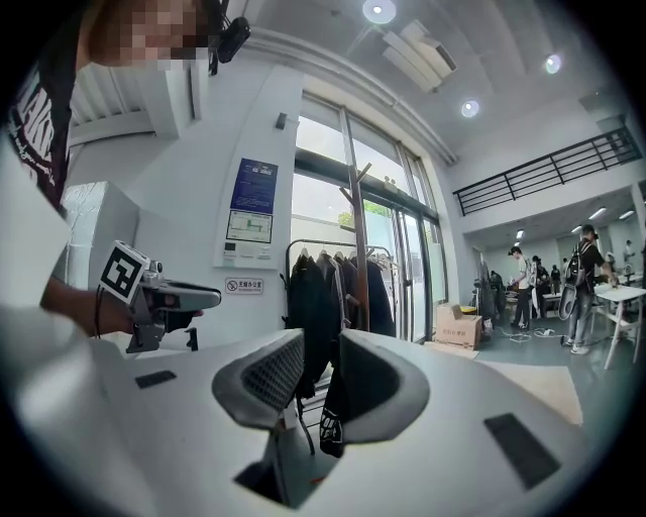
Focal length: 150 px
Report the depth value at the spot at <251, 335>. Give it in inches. 34.9 in
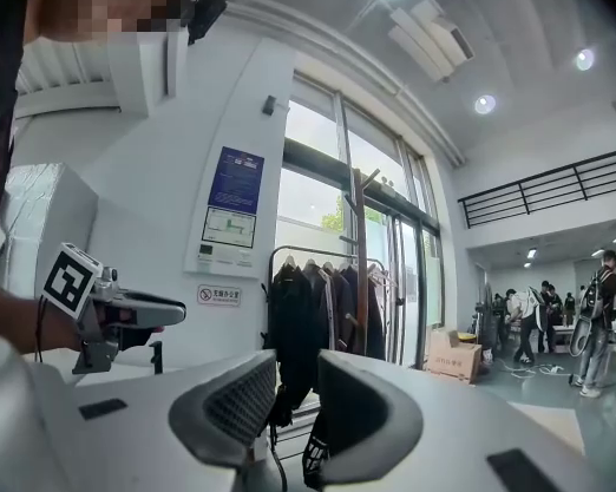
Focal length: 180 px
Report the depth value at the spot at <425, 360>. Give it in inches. 89.9 in
